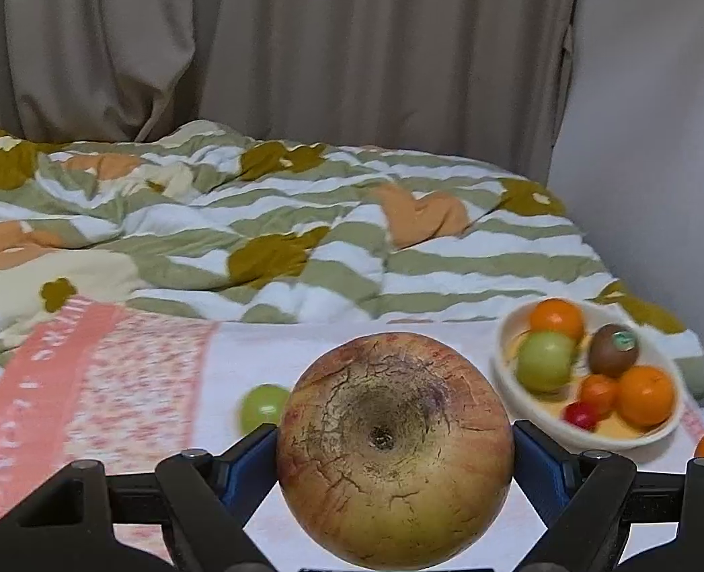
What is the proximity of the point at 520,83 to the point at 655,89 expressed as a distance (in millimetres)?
537

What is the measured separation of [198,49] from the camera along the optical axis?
1.282 m

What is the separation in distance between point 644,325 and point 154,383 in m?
0.668

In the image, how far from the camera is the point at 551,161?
1.472 metres

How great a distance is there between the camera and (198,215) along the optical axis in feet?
3.138

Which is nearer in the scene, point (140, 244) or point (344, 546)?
point (344, 546)

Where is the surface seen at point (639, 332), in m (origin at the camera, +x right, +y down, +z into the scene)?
(0.305, 0.046, 0.471)

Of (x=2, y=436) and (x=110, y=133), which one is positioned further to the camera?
(x=110, y=133)

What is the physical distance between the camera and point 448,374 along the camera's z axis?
5.17 inches

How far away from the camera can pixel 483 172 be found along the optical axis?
1.339 metres

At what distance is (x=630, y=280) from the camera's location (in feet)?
3.661

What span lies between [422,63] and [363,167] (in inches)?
17.93

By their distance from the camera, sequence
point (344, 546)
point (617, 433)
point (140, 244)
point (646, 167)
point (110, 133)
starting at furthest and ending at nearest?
1. point (110, 133)
2. point (646, 167)
3. point (140, 244)
4. point (617, 433)
5. point (344, 546)

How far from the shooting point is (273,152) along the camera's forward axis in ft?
4.203

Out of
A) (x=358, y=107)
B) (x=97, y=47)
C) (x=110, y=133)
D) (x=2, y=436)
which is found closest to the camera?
(x=2, y=436)

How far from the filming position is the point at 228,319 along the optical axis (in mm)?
771

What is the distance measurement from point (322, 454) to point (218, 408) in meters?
0.293

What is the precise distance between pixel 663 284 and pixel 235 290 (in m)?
0.924

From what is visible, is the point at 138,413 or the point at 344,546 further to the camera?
the point at 138,413

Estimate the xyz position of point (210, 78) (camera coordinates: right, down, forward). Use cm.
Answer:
(-42.3, -60.9, 134.8)

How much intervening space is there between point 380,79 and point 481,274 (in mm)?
779

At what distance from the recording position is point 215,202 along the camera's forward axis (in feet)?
3.524

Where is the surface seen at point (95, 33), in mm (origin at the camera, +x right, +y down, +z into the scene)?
(-731, -711, 1146)
